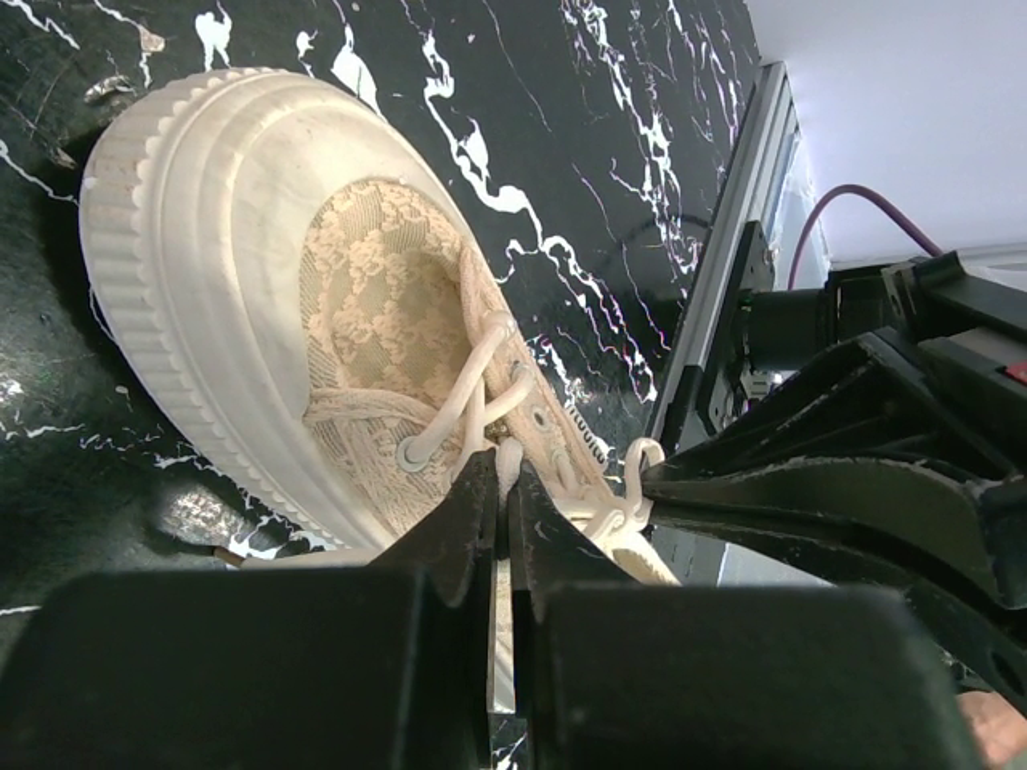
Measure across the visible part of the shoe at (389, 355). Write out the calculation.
Physical size ~ 9.0 cm
Endpoints: (236, 481), (490, 272)
Size in pixels = sqrt((490 - 236)**2 + (481 - 272)**2) = 329 px
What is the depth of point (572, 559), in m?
0.087
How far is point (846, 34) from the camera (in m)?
0.583
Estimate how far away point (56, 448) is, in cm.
14.1
